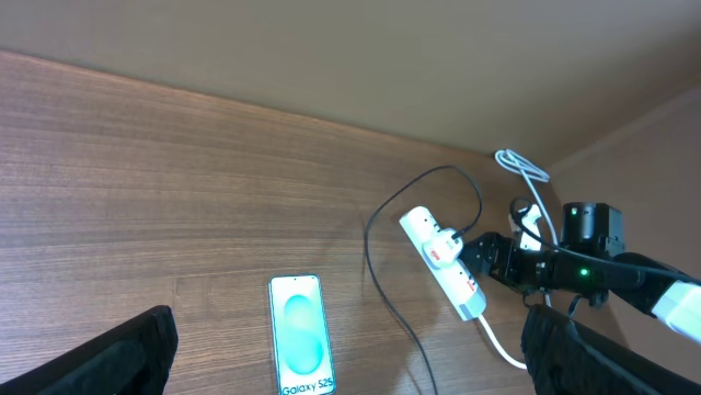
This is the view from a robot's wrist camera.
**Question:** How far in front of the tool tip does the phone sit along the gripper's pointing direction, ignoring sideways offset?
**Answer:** 25.4 cm

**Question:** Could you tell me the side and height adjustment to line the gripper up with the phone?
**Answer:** left: 6.2 cm; down: 27.1 cm

